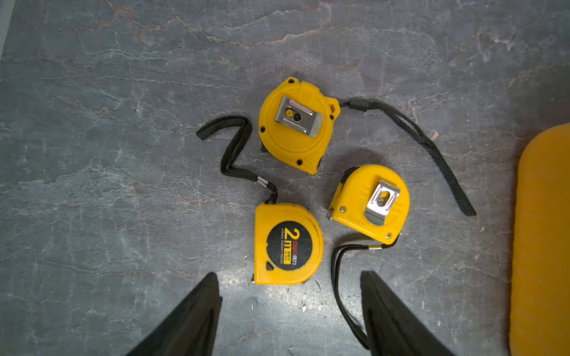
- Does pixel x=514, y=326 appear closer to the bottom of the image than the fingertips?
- yes
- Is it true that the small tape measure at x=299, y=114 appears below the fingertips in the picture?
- no
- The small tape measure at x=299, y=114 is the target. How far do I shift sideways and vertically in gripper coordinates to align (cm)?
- 0.9 centimeters right, then 5.7 centimeters up
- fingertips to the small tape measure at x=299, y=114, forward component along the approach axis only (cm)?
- approximately 9.1 centimeters
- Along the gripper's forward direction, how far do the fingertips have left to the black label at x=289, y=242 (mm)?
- approximately 52 millimeters
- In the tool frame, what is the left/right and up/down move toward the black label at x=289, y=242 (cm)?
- 0.2 centimeters right, then 2.6 centimeters down
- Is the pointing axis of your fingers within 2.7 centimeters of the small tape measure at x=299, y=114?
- no
